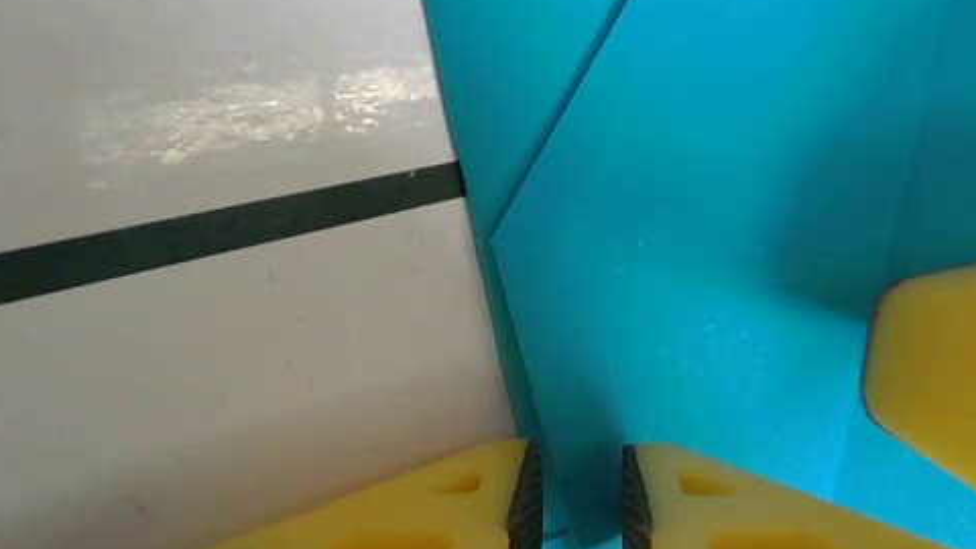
Is the paper at (777, 100) sitting left or right of the fingertips? Answer in JSON. Answer: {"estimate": "right"}
Given the gripper's current pointing direction, how far ahead of the fingertips is the paper at (777, 100)? In inches, please. Answer in JSON. Answer: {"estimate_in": 1.7}
My hand camera: how far up or down to the paper at (777, 100) from my aim? In inches, please. Answer in JSON. Count down as positive. Answer: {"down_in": -1.2}
